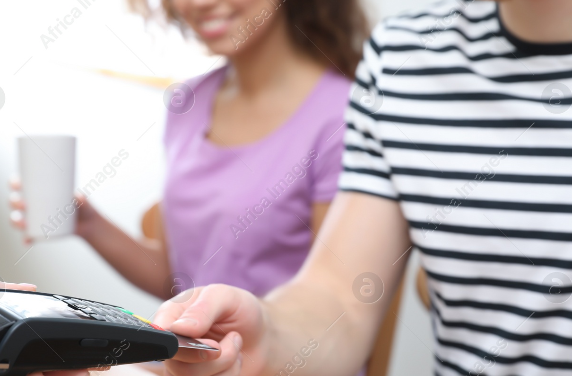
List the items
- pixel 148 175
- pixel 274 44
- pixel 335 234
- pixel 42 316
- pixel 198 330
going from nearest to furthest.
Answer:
pixel 42 316 → pixel 198 330 → pixel 335 234 → pixel 274 44 → pixel 148 175

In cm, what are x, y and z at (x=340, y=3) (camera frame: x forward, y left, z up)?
(107, -9, 32)

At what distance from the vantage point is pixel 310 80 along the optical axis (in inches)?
39.7

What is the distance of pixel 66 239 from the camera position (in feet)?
6.03

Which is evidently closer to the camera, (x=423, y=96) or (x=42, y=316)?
(x=42, y=316)

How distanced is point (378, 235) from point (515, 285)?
15cm

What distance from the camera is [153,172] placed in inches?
64.0

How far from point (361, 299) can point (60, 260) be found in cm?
149

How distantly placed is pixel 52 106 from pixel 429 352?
1283mm

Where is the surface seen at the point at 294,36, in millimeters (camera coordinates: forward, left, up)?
(1042, -15, 257)

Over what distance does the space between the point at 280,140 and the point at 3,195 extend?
1.51 metres

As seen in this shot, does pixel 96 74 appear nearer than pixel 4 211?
Yes

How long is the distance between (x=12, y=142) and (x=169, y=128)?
112cm

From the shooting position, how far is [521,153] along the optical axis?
59cm

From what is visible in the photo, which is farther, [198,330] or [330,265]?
[330,265]

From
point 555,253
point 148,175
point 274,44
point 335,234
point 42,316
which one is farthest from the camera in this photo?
point 148,175

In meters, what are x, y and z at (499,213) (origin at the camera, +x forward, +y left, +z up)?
(0.60, -0.21, -0.02)

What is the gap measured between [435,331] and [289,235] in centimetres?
30

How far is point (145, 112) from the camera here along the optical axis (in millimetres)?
1609

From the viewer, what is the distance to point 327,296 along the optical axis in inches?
25.2

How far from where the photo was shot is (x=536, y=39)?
0.60m

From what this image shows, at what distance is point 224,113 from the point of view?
1.05 meters

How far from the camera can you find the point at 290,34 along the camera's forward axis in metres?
1.04
